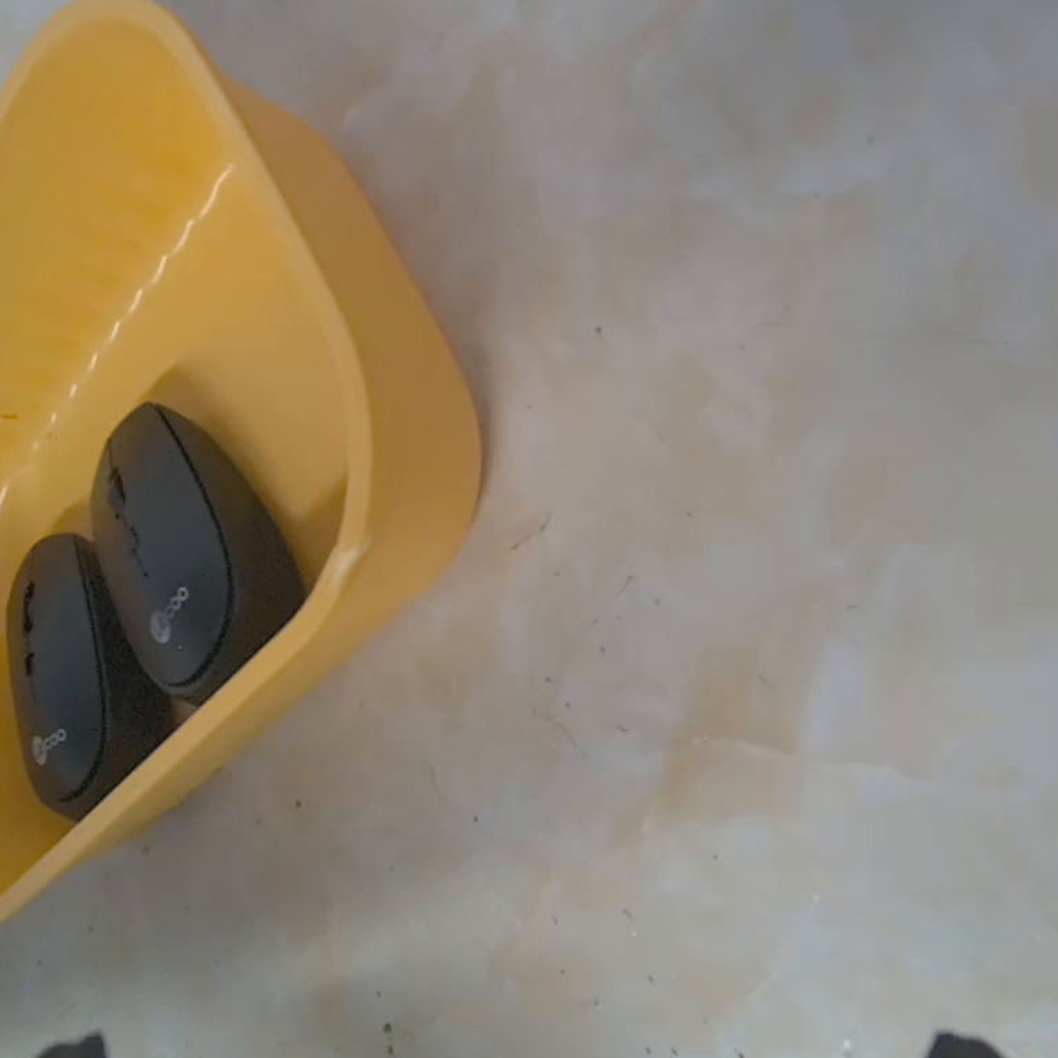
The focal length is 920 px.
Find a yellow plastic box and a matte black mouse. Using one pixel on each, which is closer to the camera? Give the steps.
Yellow plastic box: pixel (150, 253), depth ≈ 29.6 cm
Matte black mouse: pixel (197, 560), depth ≈ 26.0 cm
Compare the depths: 26.0 < 29.6
Answer: matte black mouse
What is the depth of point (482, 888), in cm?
25.4
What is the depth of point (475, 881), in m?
0.256
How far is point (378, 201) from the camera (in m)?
0.260
